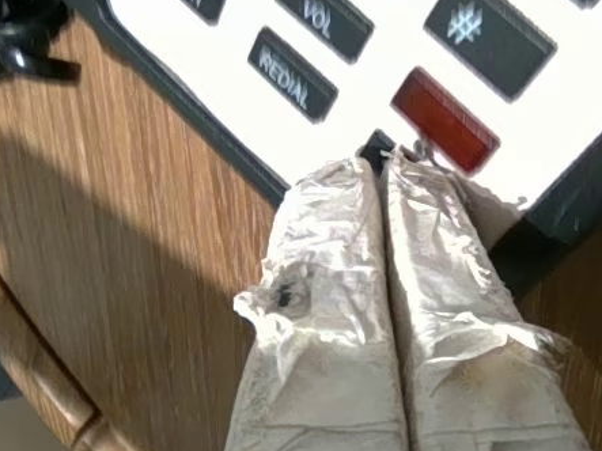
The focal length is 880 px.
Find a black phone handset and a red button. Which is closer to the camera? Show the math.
Black phone handset: at (0, 7), depth ≈ 15.8 cm
Red button: at (423, 102), depth ≈ 11.1 cm
Depths: 11.1 < 15.8
Answer: red button
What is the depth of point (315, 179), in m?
0.120
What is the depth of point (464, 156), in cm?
11.2
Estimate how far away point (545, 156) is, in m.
0.104
